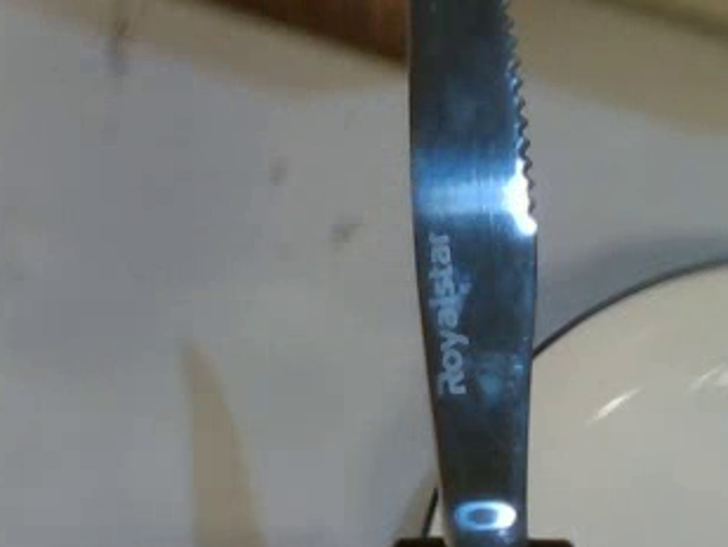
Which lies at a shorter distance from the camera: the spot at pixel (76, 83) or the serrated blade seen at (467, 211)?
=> The serrated blade seen at (467, 211)
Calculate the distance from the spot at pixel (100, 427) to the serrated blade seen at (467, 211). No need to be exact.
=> Roughly 232 mm
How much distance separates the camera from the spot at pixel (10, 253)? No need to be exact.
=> Roughly 408 mm
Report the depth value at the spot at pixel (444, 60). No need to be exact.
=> Roughly 174 mm
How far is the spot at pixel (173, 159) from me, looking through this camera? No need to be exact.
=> Roughly 421 mm
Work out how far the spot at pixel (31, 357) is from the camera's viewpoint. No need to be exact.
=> Roughly 393 mm
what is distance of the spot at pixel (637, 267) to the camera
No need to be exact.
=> Roughly 402 mm
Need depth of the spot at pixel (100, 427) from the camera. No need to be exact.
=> Roughly 384 mm
